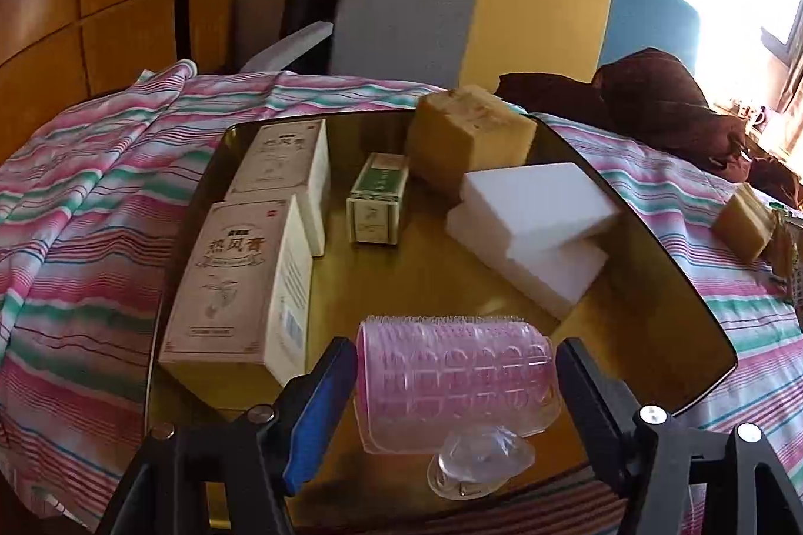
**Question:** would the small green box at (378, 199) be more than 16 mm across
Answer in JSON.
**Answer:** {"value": true}

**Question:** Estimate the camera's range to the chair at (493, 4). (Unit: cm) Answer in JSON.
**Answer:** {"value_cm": 81.0}

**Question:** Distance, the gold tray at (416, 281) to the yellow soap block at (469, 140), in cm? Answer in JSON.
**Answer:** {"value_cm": 9.5}

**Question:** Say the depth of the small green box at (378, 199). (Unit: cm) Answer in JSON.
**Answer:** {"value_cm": 20.9}

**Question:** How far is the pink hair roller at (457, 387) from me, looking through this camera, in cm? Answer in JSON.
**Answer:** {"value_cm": 10.7}

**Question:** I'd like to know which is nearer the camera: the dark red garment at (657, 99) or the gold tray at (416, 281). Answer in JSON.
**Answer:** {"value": "gold tray"}

